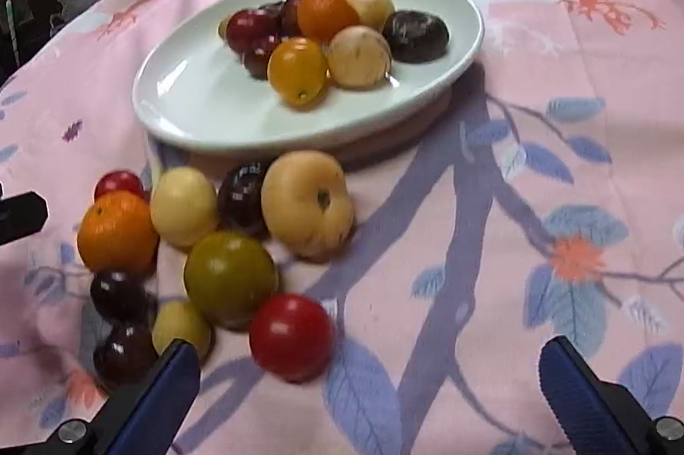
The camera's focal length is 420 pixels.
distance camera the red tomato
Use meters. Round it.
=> The red tomato sits about 0.14 metres away.
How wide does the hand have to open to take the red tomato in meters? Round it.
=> I'd put it at 0.03 metres.
